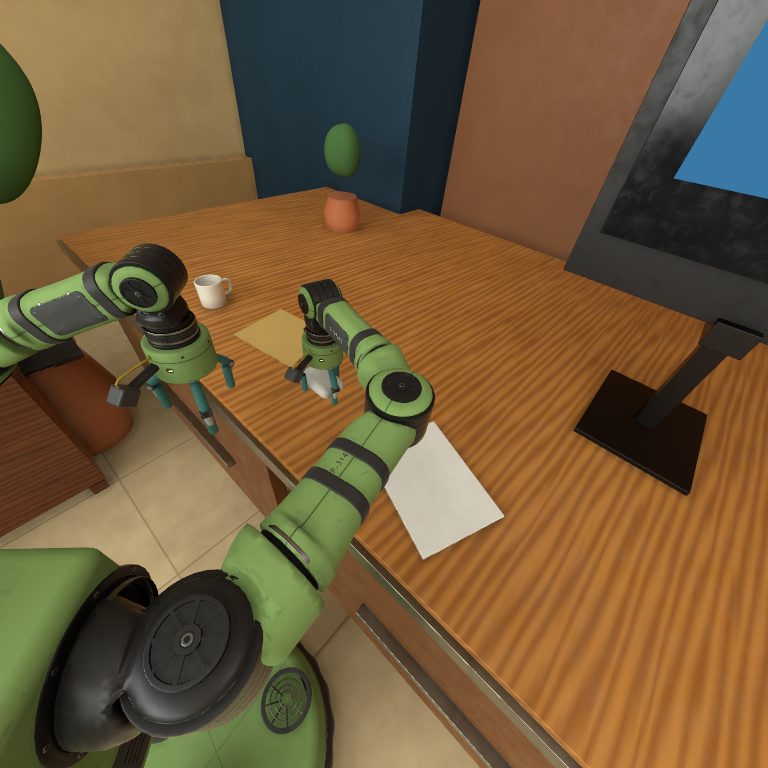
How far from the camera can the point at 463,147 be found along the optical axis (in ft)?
6.817

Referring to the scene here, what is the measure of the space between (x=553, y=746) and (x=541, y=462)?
51.3cm

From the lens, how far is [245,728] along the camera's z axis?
2.952ft

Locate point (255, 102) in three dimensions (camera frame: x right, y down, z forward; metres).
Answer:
(-0.963, -2.110, 2.528)

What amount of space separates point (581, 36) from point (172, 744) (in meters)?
2.951

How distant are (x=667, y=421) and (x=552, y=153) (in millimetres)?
1566

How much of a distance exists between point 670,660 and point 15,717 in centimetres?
85.3

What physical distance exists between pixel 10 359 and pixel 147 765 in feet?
3.528

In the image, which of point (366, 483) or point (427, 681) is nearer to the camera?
point (366, 483)

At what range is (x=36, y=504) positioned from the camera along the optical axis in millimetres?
1389

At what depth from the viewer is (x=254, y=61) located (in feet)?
7.696

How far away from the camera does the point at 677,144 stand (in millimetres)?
649

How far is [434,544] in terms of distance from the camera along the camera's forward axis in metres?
0.681

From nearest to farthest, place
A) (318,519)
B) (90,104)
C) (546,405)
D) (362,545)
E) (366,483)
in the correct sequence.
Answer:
(318,519), (366,483), (362,545), (546,405), (90,104)

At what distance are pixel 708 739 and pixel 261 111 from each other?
11.718ft

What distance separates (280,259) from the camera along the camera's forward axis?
5.095 ft

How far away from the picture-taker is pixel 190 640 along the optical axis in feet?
0.762

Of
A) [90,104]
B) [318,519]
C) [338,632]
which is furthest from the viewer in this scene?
[90,104]

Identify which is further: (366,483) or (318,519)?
(366,483)

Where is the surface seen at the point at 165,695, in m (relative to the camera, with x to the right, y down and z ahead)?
(-0.140, 0.200, 0.217)

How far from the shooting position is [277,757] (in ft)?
2.848

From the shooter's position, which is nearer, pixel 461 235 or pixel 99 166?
pixel 461 235

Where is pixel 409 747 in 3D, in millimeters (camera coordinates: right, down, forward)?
(80, 1147, 1065)
